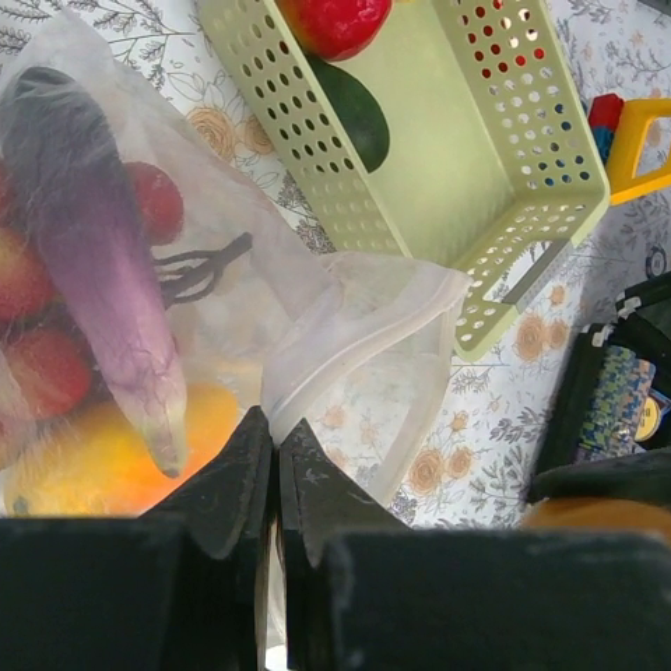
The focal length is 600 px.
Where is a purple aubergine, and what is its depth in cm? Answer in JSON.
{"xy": [73, 189], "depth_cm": 22.2}
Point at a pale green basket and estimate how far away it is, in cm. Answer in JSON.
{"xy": [488, 185], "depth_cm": 52.0}
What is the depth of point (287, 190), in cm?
42.1
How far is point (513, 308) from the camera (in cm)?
42.9
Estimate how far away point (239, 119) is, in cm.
39.7
